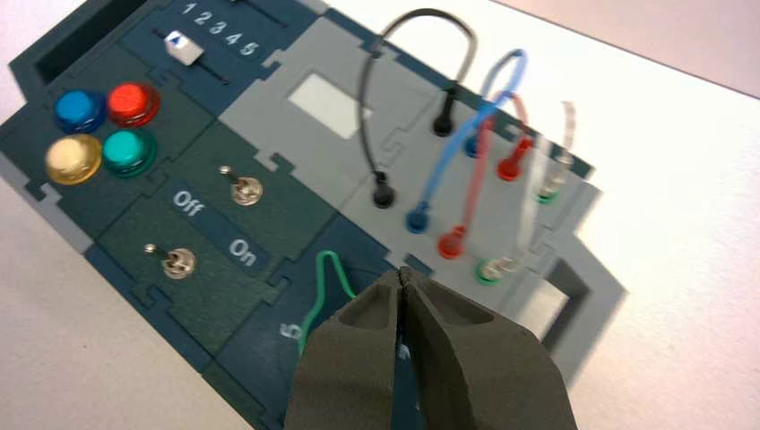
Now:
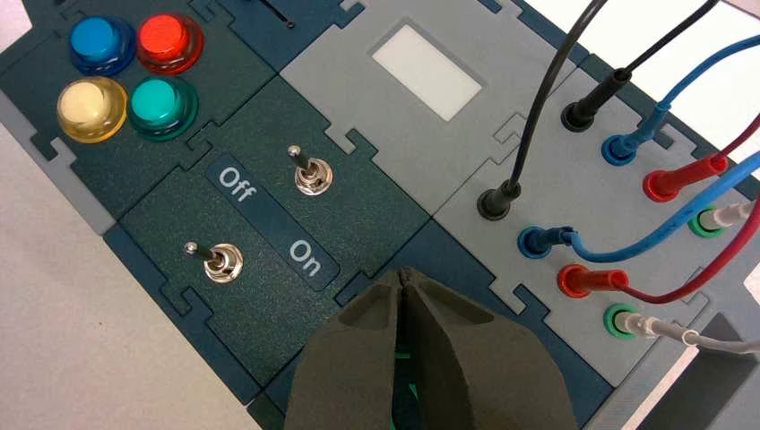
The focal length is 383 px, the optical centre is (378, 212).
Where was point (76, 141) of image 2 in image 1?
[61, 184]
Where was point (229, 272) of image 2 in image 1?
[184, 269]
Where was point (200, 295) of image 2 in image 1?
[161, 290]
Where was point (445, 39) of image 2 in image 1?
[342, 81]
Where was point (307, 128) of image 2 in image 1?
[241, 156]
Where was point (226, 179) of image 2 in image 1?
[180, 200]
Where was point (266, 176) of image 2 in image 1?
[211, 195]
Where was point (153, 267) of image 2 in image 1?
[124, 273]
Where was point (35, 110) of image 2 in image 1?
[28, 164]
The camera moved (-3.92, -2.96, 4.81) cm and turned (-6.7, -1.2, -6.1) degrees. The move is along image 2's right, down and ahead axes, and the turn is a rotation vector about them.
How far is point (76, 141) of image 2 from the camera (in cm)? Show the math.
Match in image 1: (61, 184)
Lens distortion: small
With the camera's turn undone = (61, 184) rotated by (6.7, 1.2, 6.1) degrees = (75, 106)
Shift in y = 106 − 141 = -35 px
Pixels from centre = 106 − 212 = -106 px
Depth = (focal length × move down − pixels from centre × move ahead) ÷ shift = (383 × (-2.96) − (-106) × 4.81) ÷ (-35) = (-1133.68 − (-509.86)) ÷ (-35) = -623.82 ÷ (-35) = 17.8 cm
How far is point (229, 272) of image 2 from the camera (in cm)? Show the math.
Match in image 1: (184, 269)
Lens distortion: small
With the camera's turn undone = (184, 269) rotated by (6.7, 1.2, 6.1) degrees = (193, 203)
Shift in y = 203 − 272 = -69 px
Pixels from centre = 203 − 212 = -9 px
Depth = (focal length × move down − pixels from centre × move ahead) ÷ shift = (383 × (-2.96) − (-9) × 4.81) ÷ (-69) = (-1133.68 − (-43.29)) ÷ (-69) = -1090.39 ÷ (-69) = 15.8 cm
